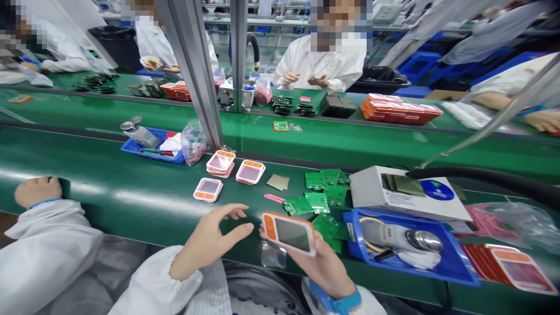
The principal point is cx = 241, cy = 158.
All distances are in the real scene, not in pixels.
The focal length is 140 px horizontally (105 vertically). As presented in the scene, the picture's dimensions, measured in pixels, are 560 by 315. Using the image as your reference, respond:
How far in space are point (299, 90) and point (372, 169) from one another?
0.809 m

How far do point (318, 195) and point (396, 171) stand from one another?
0.202 metres

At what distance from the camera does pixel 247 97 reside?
2.117 ft

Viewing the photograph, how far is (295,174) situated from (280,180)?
62 mm

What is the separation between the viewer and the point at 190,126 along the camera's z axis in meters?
0.365

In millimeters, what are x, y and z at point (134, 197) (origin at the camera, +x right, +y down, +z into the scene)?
(-314, 154, 412)

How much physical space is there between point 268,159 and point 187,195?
298mm

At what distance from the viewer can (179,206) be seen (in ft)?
1.308

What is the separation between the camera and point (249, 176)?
1.233ft

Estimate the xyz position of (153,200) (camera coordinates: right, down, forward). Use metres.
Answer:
(-0.257, 0.166, 0.408)

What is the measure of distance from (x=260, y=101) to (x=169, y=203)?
0.696m

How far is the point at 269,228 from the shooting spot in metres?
0.227

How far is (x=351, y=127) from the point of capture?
0.628m

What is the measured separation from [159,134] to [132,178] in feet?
0.735

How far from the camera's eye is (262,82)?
0.651 meters

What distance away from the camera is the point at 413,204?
1.012ft

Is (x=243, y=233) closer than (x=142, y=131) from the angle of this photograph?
Yes

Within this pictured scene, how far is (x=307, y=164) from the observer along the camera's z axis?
48.4cm

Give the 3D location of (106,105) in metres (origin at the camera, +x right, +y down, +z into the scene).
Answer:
(-1.243, -0.642, 1.296)

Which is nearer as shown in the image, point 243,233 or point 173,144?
point 243,233
